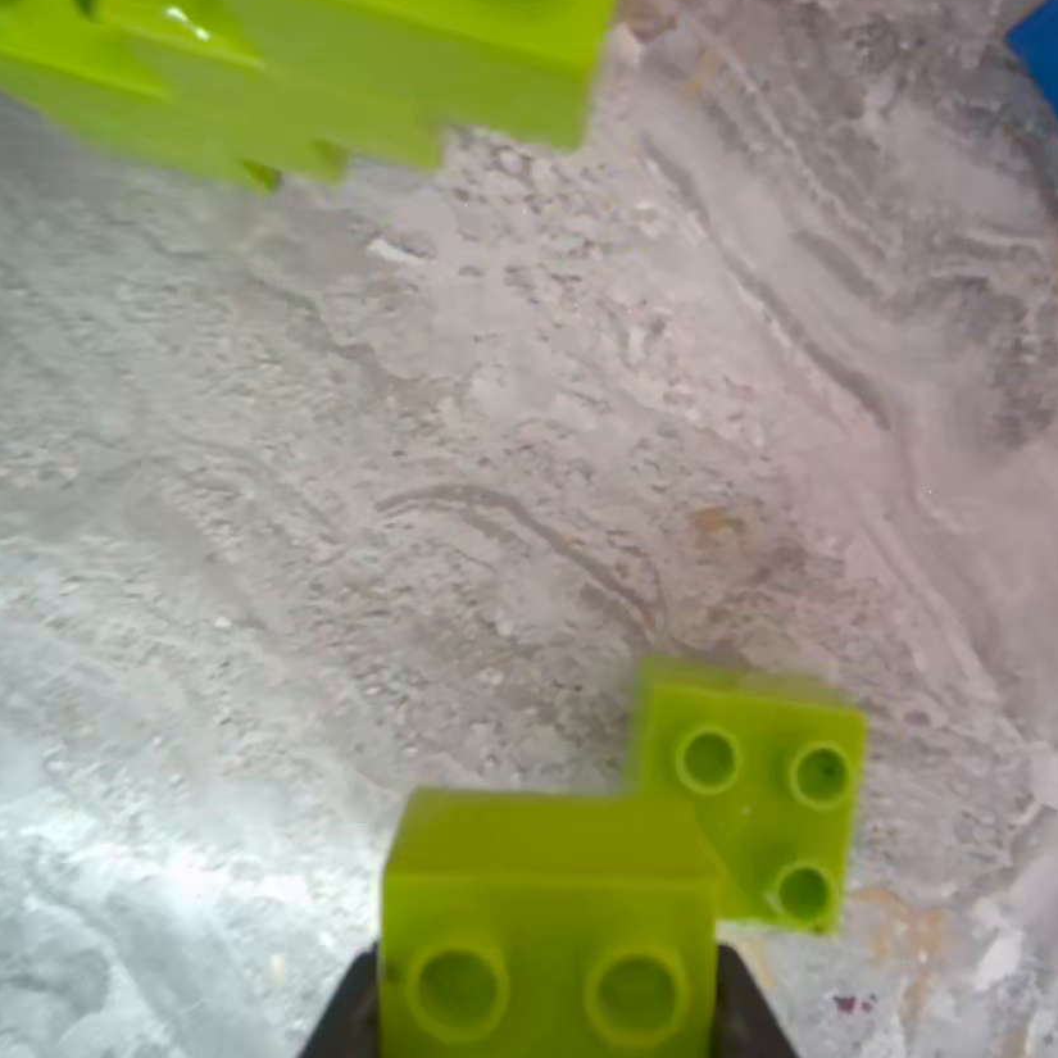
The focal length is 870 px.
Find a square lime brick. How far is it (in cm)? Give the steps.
Pixel: (544, 949)
Endpoints: (380, 1001), (714, 1013)
Size in the image = √((714 - 380)² + (1013 - 1001)²) = 334 px
Physical size ≈ 3.1 cm
Depth = focal length · physical size / size in the image = 870 · 3.1 / 334 = 8.1 cm
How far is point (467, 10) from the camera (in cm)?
6.2
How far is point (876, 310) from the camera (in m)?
0.143
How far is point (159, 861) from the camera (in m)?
0.145
